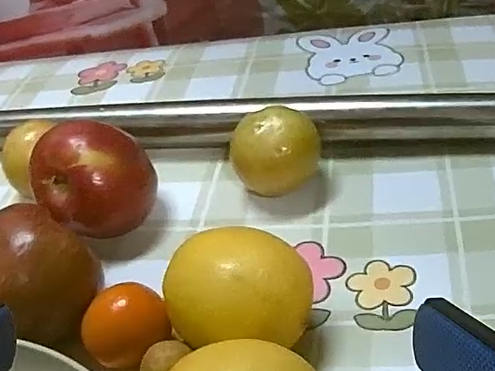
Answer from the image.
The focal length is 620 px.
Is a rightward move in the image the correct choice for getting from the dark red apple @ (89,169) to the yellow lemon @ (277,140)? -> yes
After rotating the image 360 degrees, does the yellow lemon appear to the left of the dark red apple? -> no
